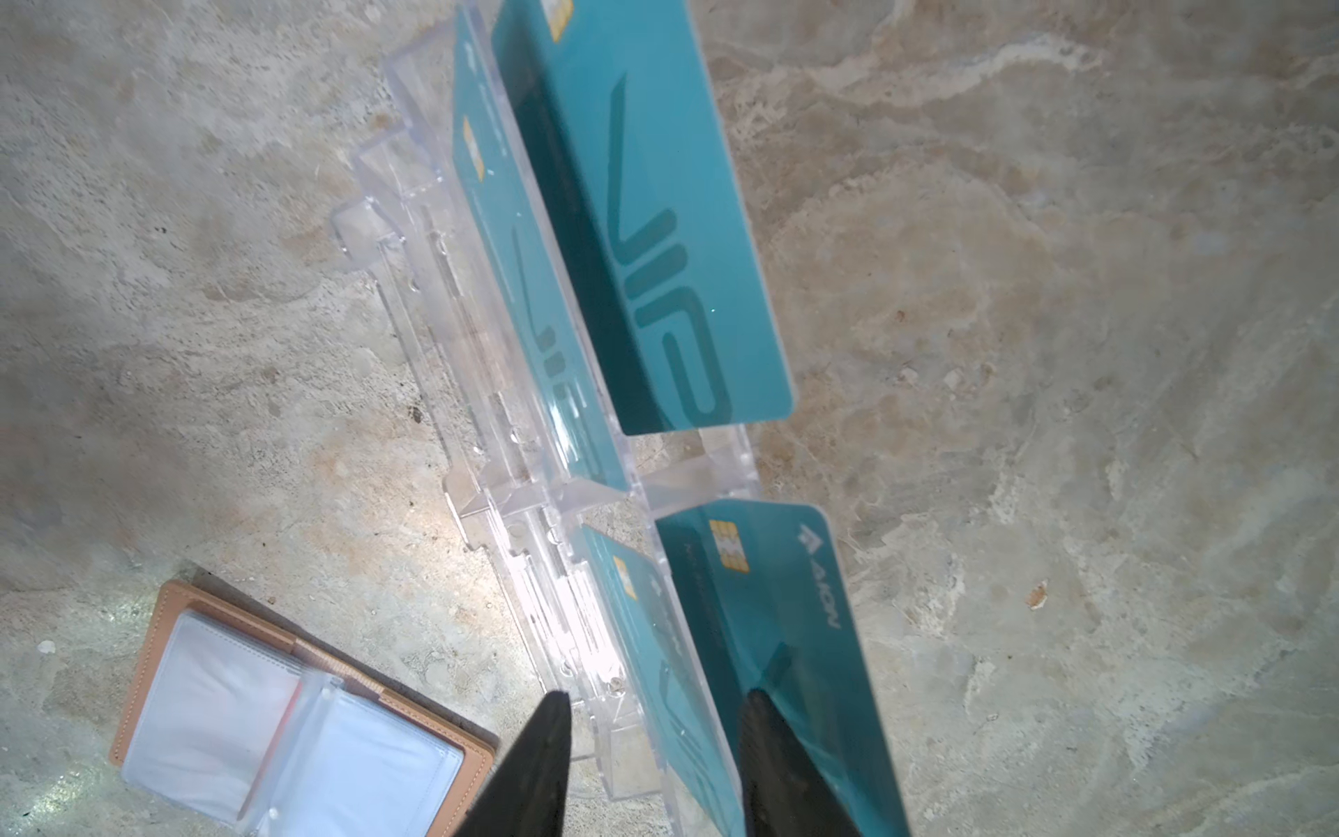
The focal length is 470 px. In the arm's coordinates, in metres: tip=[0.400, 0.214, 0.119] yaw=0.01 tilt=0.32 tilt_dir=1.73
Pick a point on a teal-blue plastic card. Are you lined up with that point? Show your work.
Teal-blue plastic card: pixel (602, 68)
Going straight down, the gripper lands at: (653, 538)
Offset right in the image ≈ -0.006 m
Offset up in the image ≈ 0.111 m
Image right, in the arm's axes = (cos(yaw), sin(yaw)) = (cos(0.01), sin(0.01)) = (1.000, 0.010)
Image up, in the arm's axes = (-sin(yaw), cos(yaw)) = (-0.010, 1.000)
Move = offset right × image right + offset up × image up = -0.006 × (1.000, 0.010) + 0.111 × (-0.010, 1.000) = (-0.007, 0.111) m
Target = tip + move = (0.400, 0.214) + (-0.007, 0.111) = (0.393, 0.325) m
Distance to move = √((-0.007)² + 0.111²) = 0.111 m
Lined up (within 0.02 m)? 0.111 ≥ 0.02, so no
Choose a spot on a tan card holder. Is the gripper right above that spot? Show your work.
Tan card holder: pixel (178, 597)
Going straight down, the gripper lands at: (653, 538)
Offset right in the image ≈ -0.208 m
Offset up in the image ≈ -0.025 m
Image right, in the arm's axes = (cos(yaw), sin(yaw)) = (cos(0.01), sin(0.01)) = (1.000, 0.010)
Image up, in the arm's axes = (-sin(yaw), cos(yaw)) = (-0.010, 1.000)
Move = offset right × image right + offset up × image up = -0.208 × (1.000, 0.010) + (-0.025) × (-0.010, 1.000) = (-0.208, -0.027) m
Target = tip + move = (0.400, 0.214) + (-0.208, -0.027) = (0.192, 0.187) m
Distance to move = √((-0.208)² + (-0.027)²) = 0.210 m
Lined up (within 0.02 m)? 0.210 ≥ 0.02, so no
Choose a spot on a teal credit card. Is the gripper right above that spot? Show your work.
Teal credit card: pixel (490, 164)
Going straight down, the gripper lands at: (653, 538)
Offset right in the image ≈ -0.033 m
Offset up in the image ≈ 0.105 m
Image right, in the arm's axes = (cos(yaw), sin(yaw)) = (cos(0.01), sin(0.01)) = (1.000, 0.010)
Image up, in the arm's axes = (-sin(yaw), cos(yaw)) = (-0.010, 1.000)
Move = offset right × image right + offset up × image up = -0.033 × (1.000, 0.010) + 0.105 × (-0.010, 1.000) = (-0.034, 0.105) m
Target = tip + move = (0.400, 0.214) + (-0.034, 0.105) = (0.366, 0.319) m
Distance to move = √((-0.034)² + 0.105²) = 0.110 m
Lined up (within 0.02 m)? 0.110 ≥ 0.02, so no
